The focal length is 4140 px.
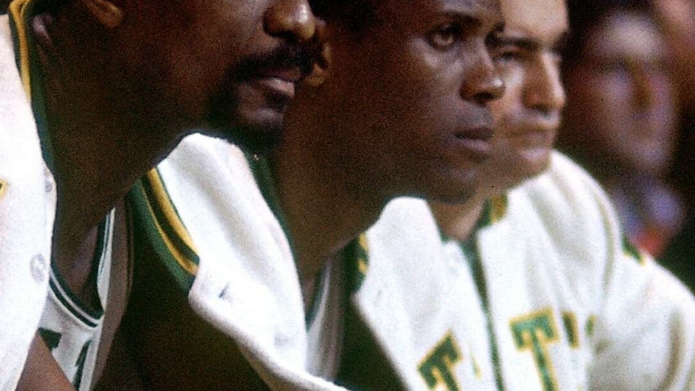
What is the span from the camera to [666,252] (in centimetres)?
915

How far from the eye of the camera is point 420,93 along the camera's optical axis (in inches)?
253

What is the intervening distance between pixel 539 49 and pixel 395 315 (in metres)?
1.13

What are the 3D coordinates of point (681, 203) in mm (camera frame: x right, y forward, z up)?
(919, 11420, -23)

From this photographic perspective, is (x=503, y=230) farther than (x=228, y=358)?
Yes

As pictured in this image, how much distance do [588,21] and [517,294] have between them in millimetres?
2717

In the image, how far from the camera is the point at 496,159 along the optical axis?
7.40 meters

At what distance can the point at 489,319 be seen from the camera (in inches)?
291

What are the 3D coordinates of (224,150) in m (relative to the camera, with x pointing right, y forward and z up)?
(-0.19, 6.26, 0.07)

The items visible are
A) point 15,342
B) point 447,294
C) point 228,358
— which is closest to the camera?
point 15,342

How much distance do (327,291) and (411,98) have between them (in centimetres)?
40

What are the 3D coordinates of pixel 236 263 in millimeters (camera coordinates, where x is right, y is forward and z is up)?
(-156, 5787, -94)

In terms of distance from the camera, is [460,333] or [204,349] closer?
[204,349]

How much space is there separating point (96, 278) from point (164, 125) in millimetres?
263

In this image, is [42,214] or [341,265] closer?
[42,214]

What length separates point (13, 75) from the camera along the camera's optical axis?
5.34m

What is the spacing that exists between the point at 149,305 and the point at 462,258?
1.70 m

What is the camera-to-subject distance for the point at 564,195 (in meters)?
8.03

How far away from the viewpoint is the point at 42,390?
16.2 feet

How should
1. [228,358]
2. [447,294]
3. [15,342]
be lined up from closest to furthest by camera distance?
[15,342], [228,358], [447,294]

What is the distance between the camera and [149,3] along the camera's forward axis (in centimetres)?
546

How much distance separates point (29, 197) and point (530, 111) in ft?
8.24

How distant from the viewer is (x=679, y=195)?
1147cm
